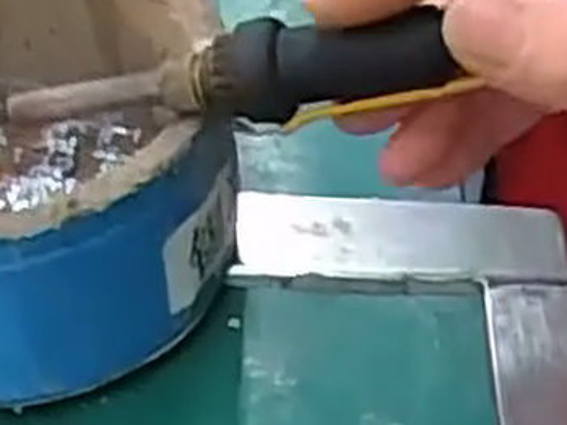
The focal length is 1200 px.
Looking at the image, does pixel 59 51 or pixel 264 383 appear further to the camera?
pixel 59 51

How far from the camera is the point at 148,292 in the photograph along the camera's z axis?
28.9 centimetres

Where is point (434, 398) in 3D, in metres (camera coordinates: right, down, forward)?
(0.038, 0.047, 0.303)

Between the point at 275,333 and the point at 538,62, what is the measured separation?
117 millimetres

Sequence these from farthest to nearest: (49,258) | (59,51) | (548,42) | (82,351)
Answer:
(59,51)
(82,351)
(49,258)
(548,42)

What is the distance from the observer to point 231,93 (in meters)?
0.264

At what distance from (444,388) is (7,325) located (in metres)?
0.110

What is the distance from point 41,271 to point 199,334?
65 millimetres

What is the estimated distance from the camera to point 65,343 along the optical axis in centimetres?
28.4

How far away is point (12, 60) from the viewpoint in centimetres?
36.1

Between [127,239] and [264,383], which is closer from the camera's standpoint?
[127,239]

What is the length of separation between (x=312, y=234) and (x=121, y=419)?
3.08 inches

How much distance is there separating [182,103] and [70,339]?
6.2cm

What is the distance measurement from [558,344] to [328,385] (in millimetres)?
61

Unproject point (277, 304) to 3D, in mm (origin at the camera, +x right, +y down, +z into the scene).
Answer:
(-2, 25, 325)

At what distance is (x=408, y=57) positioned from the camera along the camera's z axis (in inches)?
9.92

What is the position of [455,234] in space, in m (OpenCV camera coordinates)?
(0.048, 0.006, 0.335)

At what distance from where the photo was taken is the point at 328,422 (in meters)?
0.299

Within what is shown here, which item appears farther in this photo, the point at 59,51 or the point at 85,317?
the point at 59,51

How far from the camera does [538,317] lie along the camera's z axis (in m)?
0.320

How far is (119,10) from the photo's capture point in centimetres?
34.2

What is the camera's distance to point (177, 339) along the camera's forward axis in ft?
1.004

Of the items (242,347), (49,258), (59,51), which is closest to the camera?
(49,258)
